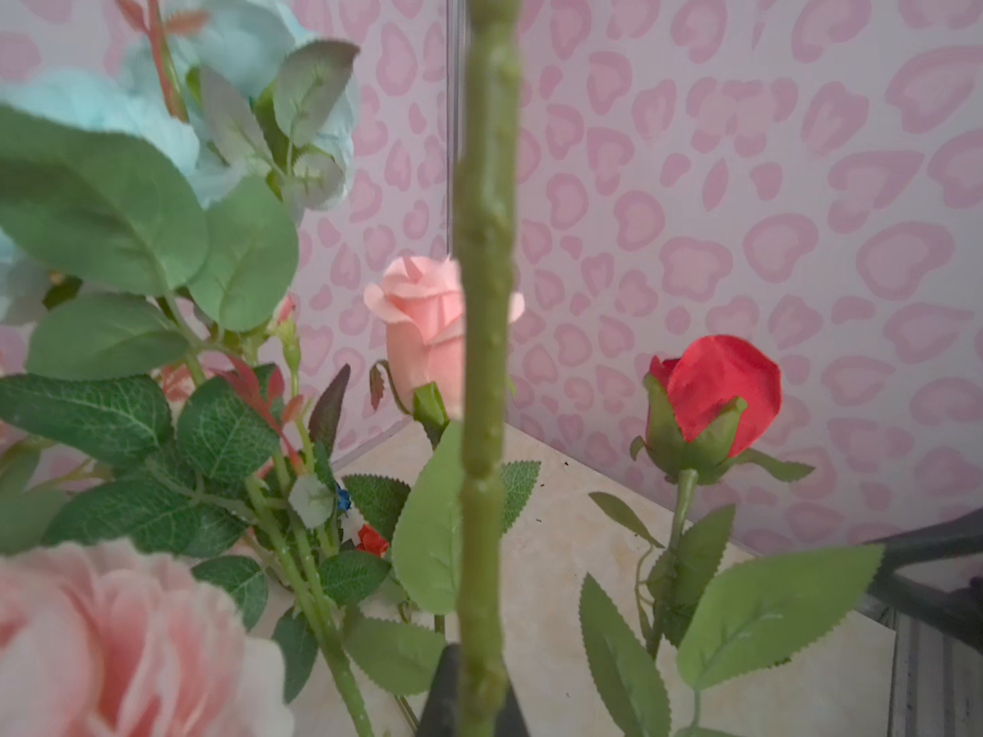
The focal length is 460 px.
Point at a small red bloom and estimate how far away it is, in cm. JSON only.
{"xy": [724, 370], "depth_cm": 20.3}
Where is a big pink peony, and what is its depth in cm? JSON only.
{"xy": [51, 683], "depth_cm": 6.3}
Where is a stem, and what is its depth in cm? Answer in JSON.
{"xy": [687, 478], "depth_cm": 20.2}
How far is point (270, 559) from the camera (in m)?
0.171
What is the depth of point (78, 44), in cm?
38.7
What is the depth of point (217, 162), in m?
0.138
